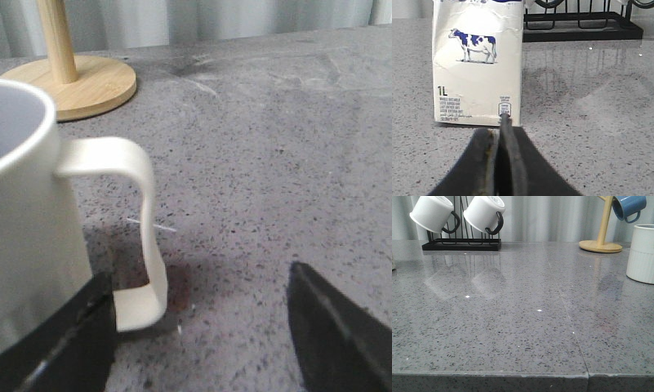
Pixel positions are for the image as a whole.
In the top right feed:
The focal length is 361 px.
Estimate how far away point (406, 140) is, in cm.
30.1
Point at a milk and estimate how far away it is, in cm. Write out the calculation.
Position in the image: (477, 19)
Opposite edges: (432, 17), (523, 17)
Span in the image = 523 - 432 = 91 px
Real span ≈ 7.1 cm
Depth = focal length × real span / span in the image = 361 × 7.1 / 91 = 28.2 cm
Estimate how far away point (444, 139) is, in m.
0.299
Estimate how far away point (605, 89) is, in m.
0.385
